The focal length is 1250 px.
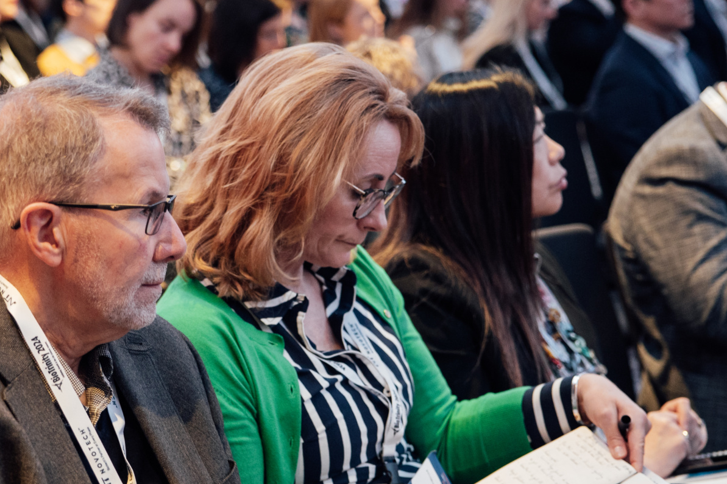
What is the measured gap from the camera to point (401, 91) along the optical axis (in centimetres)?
219

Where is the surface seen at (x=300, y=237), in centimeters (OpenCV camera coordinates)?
(-10, -1, 202)

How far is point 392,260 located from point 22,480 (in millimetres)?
1221

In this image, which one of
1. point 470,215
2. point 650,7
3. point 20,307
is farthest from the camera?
point 650,7

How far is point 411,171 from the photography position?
8.31 feet

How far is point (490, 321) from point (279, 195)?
64 centimetres

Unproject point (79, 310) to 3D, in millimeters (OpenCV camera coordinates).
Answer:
(-350, 84, 1513)

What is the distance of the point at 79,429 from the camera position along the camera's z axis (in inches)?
57.7

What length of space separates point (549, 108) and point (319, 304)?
3870 mm

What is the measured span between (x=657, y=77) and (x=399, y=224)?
2.61 meters

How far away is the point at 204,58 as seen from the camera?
6278 mm

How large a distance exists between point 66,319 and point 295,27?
16.7 ft

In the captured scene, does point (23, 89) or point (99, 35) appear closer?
point (23, 89)

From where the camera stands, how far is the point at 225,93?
5163 millimetres

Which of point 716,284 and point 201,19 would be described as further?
point 201,19

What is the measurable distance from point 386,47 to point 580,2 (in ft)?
11.8

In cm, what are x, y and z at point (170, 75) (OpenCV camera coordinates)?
(-73, -63, 473)

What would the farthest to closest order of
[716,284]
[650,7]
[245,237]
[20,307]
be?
[650,7] → [716,284] → [245,237] → [20,307]

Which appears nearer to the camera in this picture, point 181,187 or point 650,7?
point 181,187

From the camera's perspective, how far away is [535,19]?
682 centimetres

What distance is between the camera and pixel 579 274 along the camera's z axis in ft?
9.89

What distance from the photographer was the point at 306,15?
26.4 ft

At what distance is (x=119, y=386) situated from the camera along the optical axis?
5.23 ft
